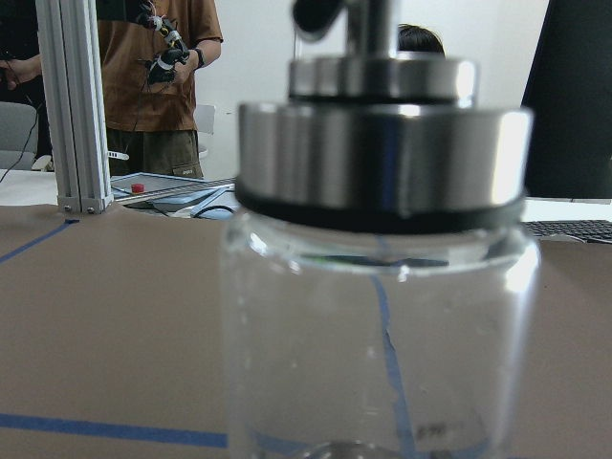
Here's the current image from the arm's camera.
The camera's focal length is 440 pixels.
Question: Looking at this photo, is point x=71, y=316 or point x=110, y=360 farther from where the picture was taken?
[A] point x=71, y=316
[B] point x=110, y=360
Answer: [A] point x=71, y=316

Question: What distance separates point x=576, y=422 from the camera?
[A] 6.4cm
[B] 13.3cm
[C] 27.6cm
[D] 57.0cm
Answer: [C] 27.6cm

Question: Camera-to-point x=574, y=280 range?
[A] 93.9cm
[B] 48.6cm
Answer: [B] 48.6cm

